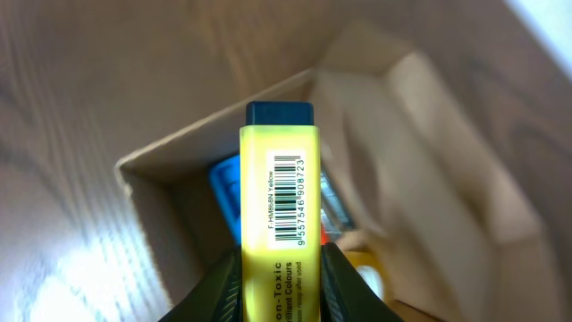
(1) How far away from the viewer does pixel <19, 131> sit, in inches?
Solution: 10.3 in
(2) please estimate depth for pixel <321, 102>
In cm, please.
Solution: 29.1 cm
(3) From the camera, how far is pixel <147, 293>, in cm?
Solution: 24.1 cm
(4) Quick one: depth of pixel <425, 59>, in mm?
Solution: 316 mm
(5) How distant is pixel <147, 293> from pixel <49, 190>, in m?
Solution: 0.125 m
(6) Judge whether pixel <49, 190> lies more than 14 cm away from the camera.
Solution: yes
